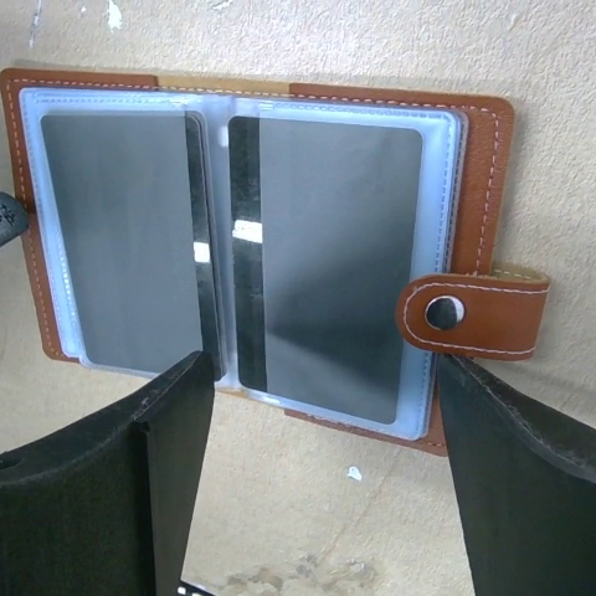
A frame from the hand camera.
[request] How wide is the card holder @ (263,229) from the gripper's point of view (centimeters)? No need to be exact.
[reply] About 10 centimeters
